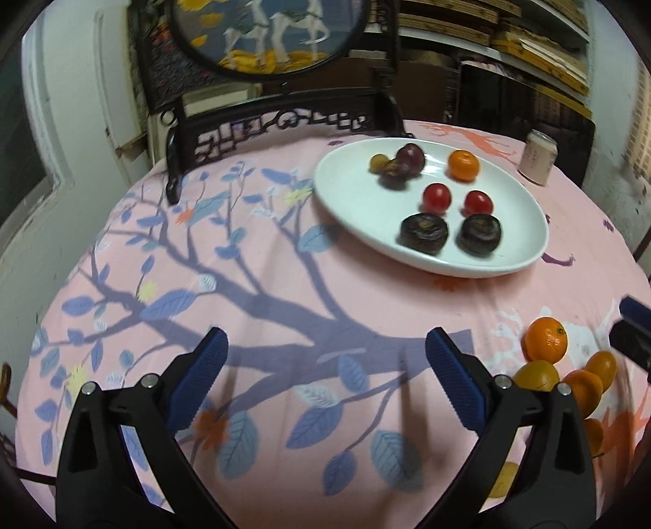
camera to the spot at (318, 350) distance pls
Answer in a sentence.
The spot at (318, 350) has a depth from the camera of 14.8 centimetres.
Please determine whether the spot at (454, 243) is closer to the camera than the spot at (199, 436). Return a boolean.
False
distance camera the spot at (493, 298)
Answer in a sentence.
The camera sees the spot at (493, 298) at a depth of 16.7 centimetres.
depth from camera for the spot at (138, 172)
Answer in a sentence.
The picture puts the spot at (138, 172) at a depth of 103.8 centimetres.
